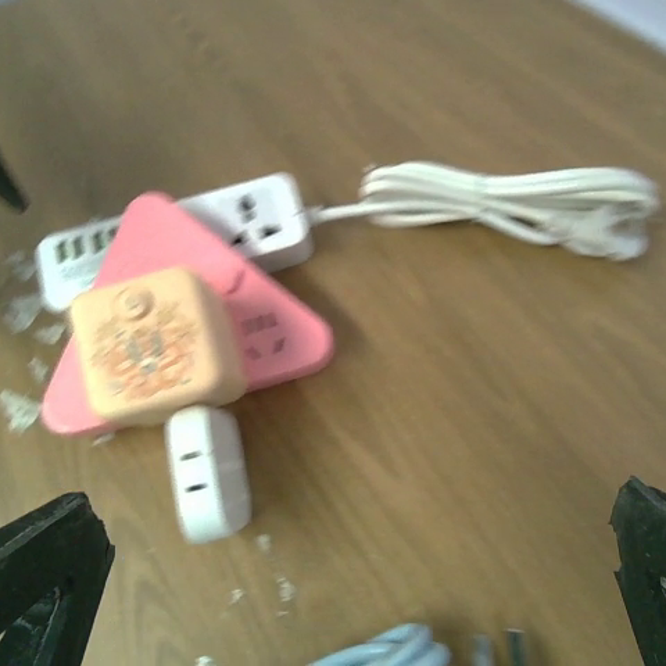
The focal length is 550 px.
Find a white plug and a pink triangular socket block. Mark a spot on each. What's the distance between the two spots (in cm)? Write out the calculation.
White plug: pixel (208, 475), depth ≈ 21.5 cm
Pink triangular socket block: pixel (286, 340), depth ≈ 28.3 cm
Gap across the image ≈ 5.7 cm
Depth gap = 28.3 - 21.5 = 6.8 cm
Straight-line distance = √(gap across the image² + depth gap²) = √(5.7² + 6.8²) = 8.9 cm
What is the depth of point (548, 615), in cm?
23.6
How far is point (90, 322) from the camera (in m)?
0.223
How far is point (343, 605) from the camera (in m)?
0.246
